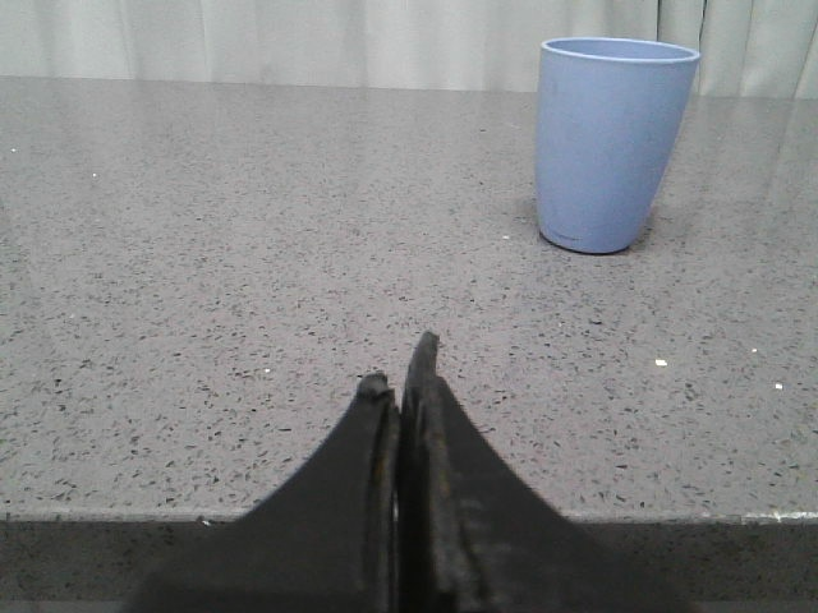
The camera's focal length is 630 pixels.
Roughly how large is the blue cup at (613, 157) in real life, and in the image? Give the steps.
Actual size ≈ 12.0 cm
Edges: (607, 252), (621, 38)
Apparent size = √((621 − 607)² + (252 − 38)²) = 214 px
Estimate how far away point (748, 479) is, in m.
0.205
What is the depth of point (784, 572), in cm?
19.8
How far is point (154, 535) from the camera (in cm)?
18.8
